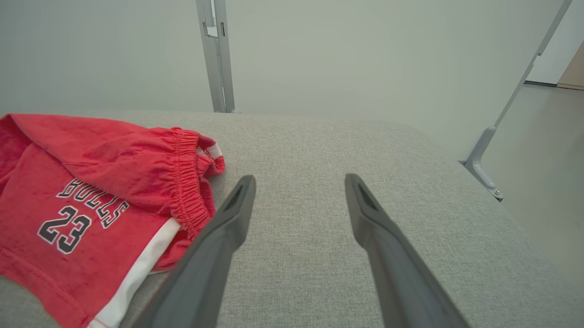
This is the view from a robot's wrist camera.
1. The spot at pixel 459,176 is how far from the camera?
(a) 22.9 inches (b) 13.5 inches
b
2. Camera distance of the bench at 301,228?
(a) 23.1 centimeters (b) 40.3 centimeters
a
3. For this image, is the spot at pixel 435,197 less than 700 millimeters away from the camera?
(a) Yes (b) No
a
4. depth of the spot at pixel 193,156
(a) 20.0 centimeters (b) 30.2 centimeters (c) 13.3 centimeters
a
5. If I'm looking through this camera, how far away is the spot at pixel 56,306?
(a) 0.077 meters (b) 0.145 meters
b
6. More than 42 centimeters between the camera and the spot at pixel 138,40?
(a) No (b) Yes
b
